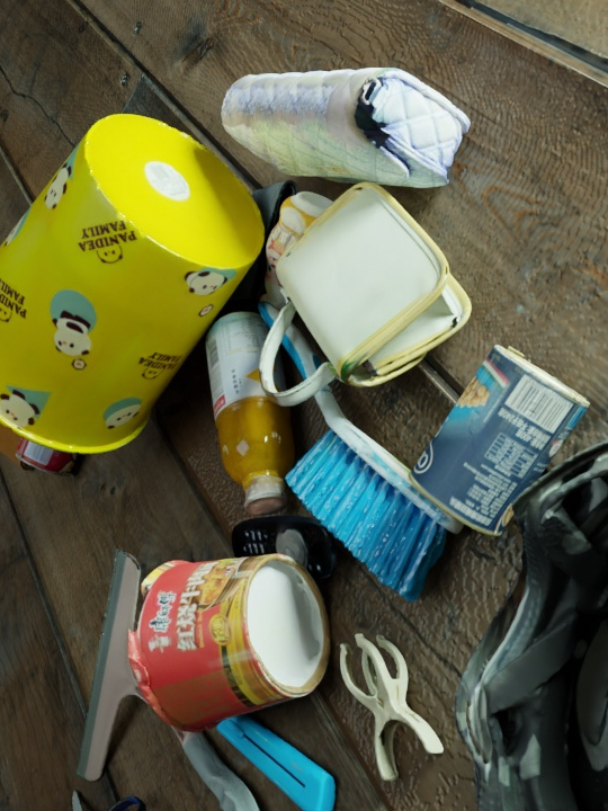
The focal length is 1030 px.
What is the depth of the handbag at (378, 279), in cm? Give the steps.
Endpoints: (263, 386), (436, 242)
Real size ≈ 18.4 cm
Size in the image = sqrt((436 - 263)^2 + (386 - 242)^2) = 225 px
Depth = focal length * real size / size in the image = 1030 * 18.4 / 225 = 84.2 cm
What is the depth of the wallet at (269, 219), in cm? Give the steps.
Endpoints: (277, 182), (237, 311)
Real size ≈ 13.2 cm
Size in the image = sqrt((277 - 237)^2 + (311 - 182)^2) = 135 px
Depth = focal length * real size / size in the image = 1030 * 13.2 / 135 = 100.7 cm
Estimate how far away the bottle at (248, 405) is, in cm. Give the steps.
Endpoints: (233, 313), (269, 514)
Real size ≈ 18.2 cm
Size in the image = sqrt((269 - 233)^2 + (514 - 313)^2) = 204 px
Depth = focal length * real size / size in the image = 1030 * 18.2 / 204 = 91.9 cm
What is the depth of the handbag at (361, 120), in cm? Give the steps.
Endpoints: (220, 113), (466, 133)
Real size ≈ 21.0 cm
Size in the image = sqrt((466 - 220)^2 + (133 - 113)^2) = 247 px
Depth = focal length * real size / size in the image = 1030 * 21.0 / 247 = 87.6 cm
